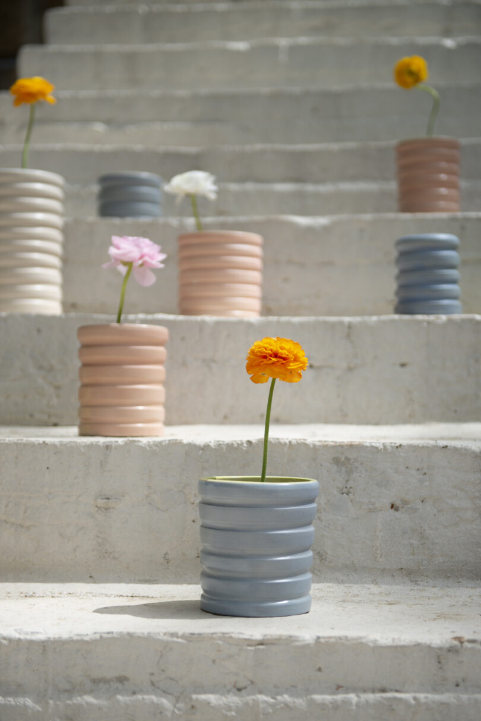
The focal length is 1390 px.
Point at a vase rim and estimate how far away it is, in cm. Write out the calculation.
Location: (256, 478)
Edges: (201, 478), (317, 481)
Apparent size = √((317 − 201)² + (481 − 478)²) = 116 px
Actual size ≈ 13.3 cm
Distance = focal length × actual size / apparent size = 1390 × 13.3 / 116 = 159.4 cm
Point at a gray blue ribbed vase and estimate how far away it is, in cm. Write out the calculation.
Location: (256, 545)
Edges: (254, 616), (258, 476)
Apparent size = √((258 − 254)² + (616 − 476)²) = 140 px
Actual size ≈ 15.3 cm
Distance = focal length × actual size / apparent size = 1390 × 15.3 / 140 = 151.9 cm
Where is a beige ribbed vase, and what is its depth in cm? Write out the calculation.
Location: (122, 379)
Edges: (119, 434), (125, 323)
Apparent size = √((125 − 119)² + (434 − 323)²) = 111 px
Actual size ≈ 14.4 cm
Distance = focal length × actual size / apparent size = 1390 × 14.4 / 111 = 180.3 cm
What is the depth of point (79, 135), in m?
2.65
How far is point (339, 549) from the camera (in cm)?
170.8
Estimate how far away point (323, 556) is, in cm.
171.0
